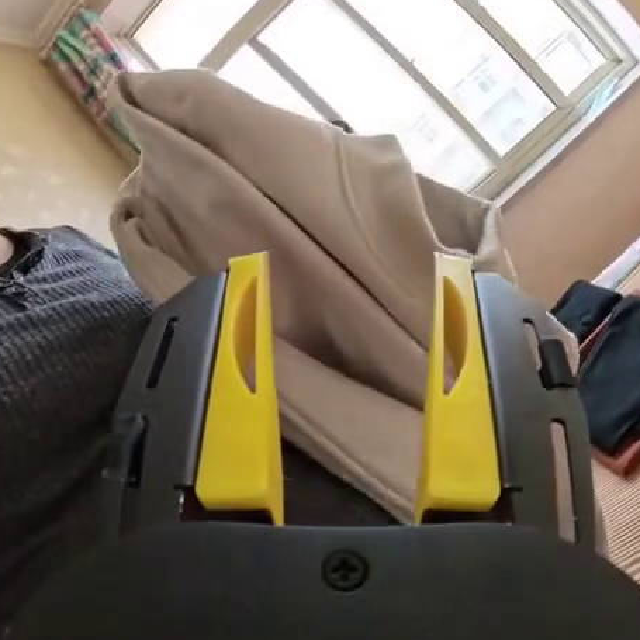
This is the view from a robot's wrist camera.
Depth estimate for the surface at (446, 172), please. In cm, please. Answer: 163.6 cm
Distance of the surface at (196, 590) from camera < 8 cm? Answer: yes
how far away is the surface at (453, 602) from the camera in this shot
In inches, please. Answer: 1.7 in
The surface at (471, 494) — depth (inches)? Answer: 2.5 in
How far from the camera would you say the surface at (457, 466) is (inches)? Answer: 2.6 in
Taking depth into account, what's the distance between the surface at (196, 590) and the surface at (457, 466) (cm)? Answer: 4.7 cm
